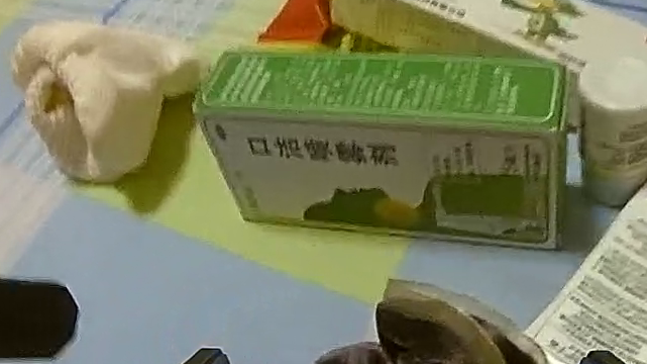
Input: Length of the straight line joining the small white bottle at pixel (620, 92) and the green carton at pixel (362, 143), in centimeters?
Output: approximately 8.0 centimeters
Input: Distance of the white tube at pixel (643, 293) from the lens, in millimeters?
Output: approximately 219 millimeters
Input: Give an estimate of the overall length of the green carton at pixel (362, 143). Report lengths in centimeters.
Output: approximately 11.4 centimeters
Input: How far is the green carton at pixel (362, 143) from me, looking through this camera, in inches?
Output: approximately 8.9 inches
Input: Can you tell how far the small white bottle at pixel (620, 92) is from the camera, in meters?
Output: approximately 0.223 meters
